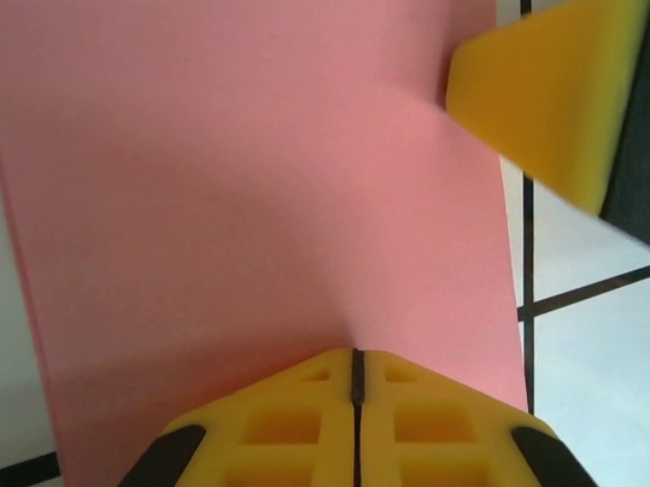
- the pink sheet near (x=247, y=192) approach-axis distance ahead of gripper: 0.006 metres
- horizontal and vertical end effector correction for the pink sheet near (x=247, y=192): left: 0.019 metres, then up: 0.037 metres
